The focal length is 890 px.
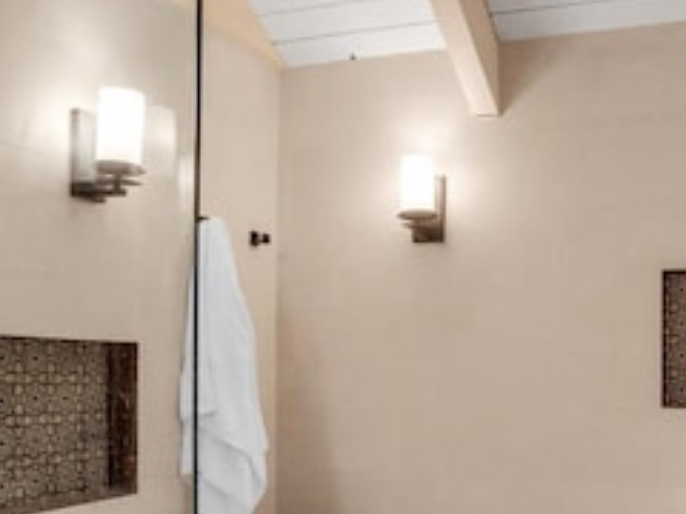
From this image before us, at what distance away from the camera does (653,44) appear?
2924 mm

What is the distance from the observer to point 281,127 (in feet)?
10.3

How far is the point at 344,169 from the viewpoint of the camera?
312 cm

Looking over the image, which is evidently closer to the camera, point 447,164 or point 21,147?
point 21,147

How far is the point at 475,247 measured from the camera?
3.02 metres

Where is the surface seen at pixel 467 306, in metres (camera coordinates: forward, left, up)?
(2.99, -0.42, -0.18)

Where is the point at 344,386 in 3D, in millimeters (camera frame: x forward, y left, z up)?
(3038, -7, -455)

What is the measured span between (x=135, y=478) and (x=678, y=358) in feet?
6.34

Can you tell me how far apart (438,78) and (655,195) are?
32.4 inches

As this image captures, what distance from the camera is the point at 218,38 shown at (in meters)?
2.80

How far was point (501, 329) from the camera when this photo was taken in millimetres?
2951

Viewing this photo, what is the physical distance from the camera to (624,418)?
2.78 metres

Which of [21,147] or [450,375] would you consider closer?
[21,147]

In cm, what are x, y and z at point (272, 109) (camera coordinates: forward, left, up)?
(312, 23, 48)

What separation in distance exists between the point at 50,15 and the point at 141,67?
0.15 metres

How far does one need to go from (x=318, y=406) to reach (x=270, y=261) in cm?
52

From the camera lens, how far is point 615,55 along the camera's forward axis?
2969 millimetres

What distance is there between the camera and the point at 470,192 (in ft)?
10.0

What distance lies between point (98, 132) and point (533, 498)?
1974mm

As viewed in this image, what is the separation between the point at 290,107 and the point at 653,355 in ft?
4.83

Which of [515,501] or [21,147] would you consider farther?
[515,501]
